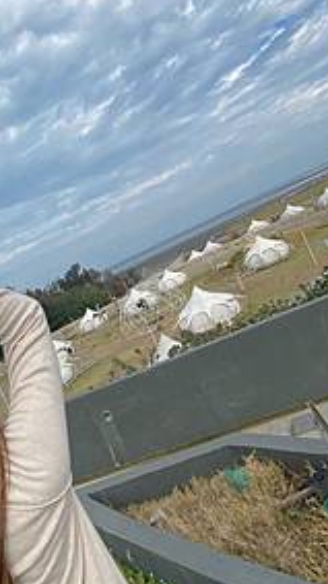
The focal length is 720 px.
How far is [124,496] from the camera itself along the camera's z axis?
224 inches

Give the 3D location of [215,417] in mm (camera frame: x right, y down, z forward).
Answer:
(585, 1453, 8583)

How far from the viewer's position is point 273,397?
27.0 ft

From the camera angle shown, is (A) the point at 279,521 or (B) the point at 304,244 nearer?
(A) the point at 279,521

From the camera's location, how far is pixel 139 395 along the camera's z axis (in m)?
9.04

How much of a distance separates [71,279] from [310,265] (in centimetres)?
3411

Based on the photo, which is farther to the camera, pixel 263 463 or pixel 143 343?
pixel 143 343

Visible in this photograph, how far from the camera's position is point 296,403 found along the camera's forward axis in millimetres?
8151

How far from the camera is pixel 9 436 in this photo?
4.05 ft

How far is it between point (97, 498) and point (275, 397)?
302cm

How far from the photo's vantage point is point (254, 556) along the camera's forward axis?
4.02 m

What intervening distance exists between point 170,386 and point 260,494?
4249 millimetres

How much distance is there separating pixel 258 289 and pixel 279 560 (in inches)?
1003

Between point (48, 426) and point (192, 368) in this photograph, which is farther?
point (192, 368)

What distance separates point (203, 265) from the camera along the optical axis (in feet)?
178

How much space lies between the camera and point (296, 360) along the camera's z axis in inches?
319

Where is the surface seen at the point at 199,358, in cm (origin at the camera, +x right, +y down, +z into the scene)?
(39, 76, 849)

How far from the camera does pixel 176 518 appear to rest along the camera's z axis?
495 centimetres

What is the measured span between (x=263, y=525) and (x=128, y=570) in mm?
1069

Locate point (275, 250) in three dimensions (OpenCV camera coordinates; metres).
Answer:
(5.97, -2.24, 39.55)

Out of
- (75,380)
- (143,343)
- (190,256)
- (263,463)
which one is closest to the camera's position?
(263,463)

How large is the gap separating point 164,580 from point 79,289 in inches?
2024

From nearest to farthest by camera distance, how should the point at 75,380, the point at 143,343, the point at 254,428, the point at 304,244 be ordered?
the point at 254,428
the point at 75,380
the point at 143,343
the point at 304,244
